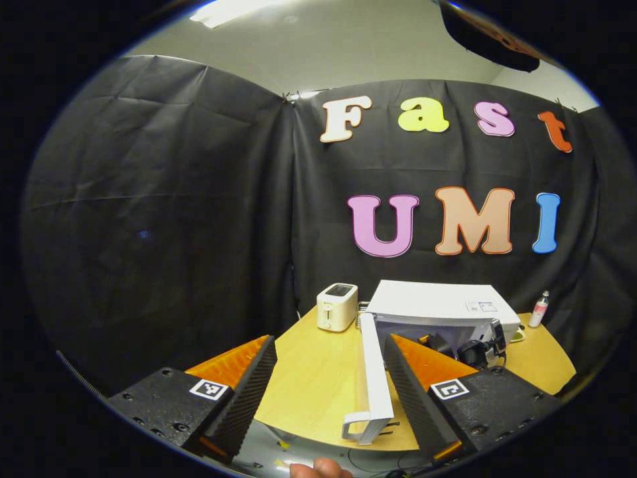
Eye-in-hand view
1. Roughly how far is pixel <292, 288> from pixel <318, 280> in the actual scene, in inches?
5.6 in
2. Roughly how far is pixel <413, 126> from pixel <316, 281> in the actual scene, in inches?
37.8 in
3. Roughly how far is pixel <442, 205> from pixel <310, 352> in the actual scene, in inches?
30.7 in
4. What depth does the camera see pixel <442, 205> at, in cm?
72.0 cm
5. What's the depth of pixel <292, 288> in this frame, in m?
1.042 m
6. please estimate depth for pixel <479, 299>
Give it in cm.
43.4 cm
